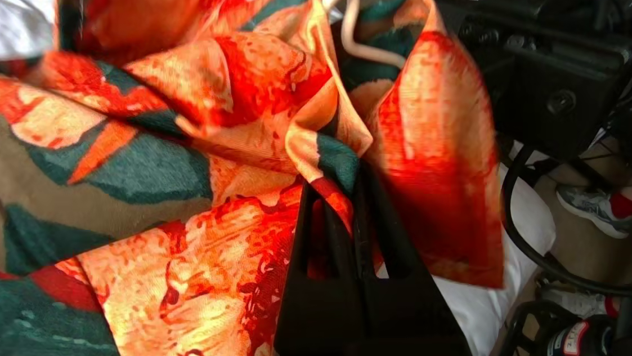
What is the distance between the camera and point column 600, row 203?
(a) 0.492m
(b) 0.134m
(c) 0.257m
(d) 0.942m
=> (d)
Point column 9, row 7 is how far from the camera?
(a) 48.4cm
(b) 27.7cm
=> (a)
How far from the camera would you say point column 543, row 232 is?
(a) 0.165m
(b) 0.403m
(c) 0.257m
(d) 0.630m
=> (d)
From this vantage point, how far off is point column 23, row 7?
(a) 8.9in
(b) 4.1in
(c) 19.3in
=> (c)
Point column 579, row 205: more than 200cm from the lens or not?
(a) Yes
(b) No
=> (b)
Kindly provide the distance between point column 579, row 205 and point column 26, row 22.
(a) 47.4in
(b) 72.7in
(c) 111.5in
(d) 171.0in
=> (a)
